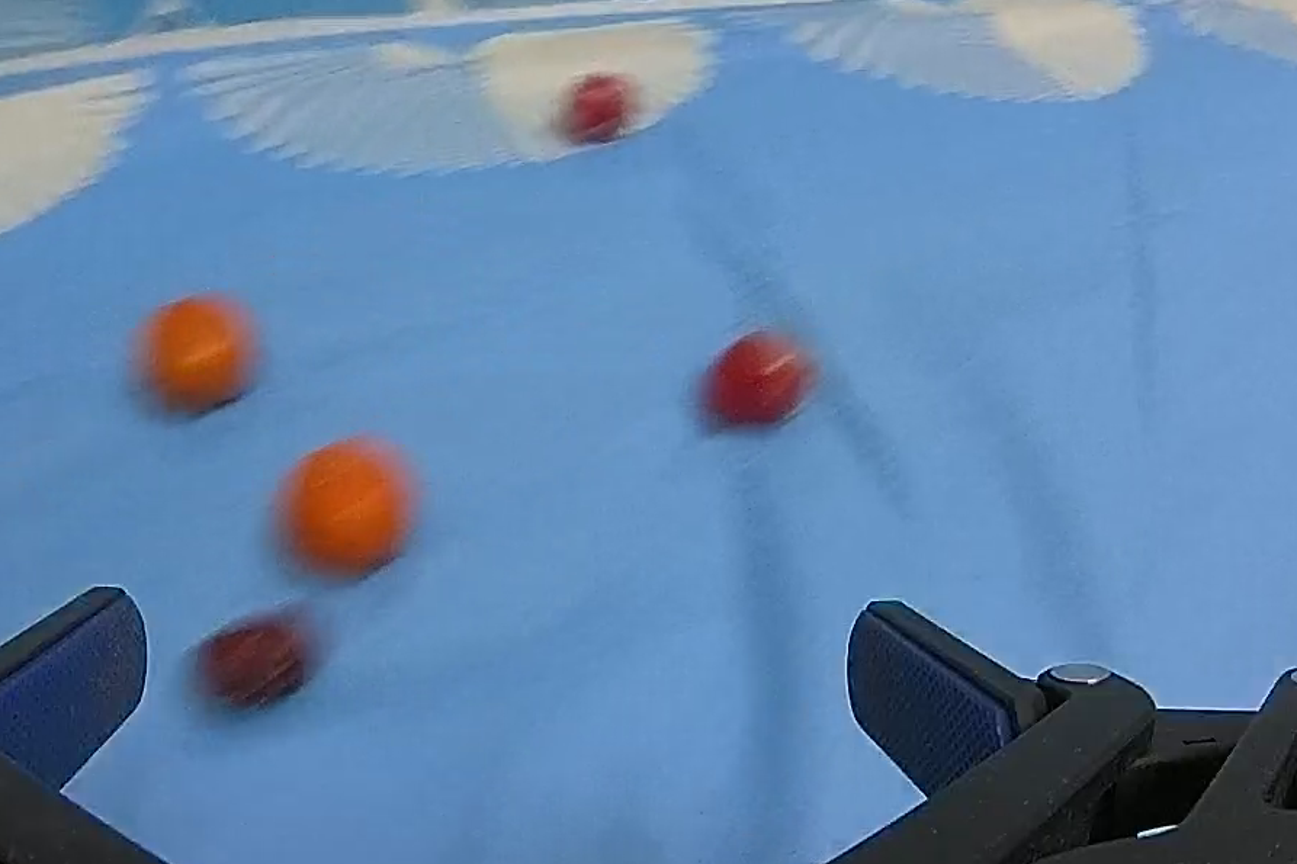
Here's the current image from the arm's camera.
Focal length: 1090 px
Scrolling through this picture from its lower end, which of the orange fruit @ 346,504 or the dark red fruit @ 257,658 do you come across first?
The dark red fruit
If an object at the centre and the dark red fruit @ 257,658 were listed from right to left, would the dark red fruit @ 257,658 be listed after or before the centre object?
After
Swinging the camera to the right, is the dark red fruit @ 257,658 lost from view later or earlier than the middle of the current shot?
Earlier
